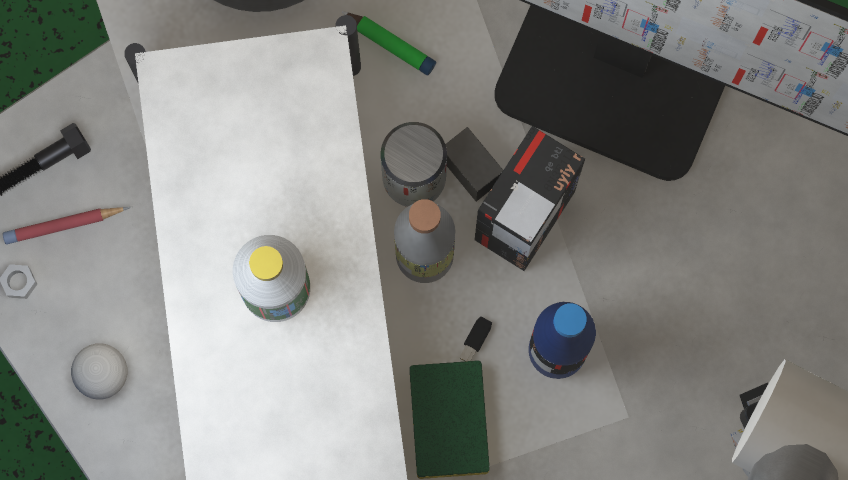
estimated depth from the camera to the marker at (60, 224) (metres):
2.58
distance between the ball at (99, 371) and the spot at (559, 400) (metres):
0.47
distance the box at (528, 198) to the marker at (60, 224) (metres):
0.50
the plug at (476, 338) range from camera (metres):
2.56
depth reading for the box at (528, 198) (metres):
2.41
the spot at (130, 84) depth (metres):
2.62
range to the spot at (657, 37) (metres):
2.40
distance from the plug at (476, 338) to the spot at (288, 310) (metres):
0.28
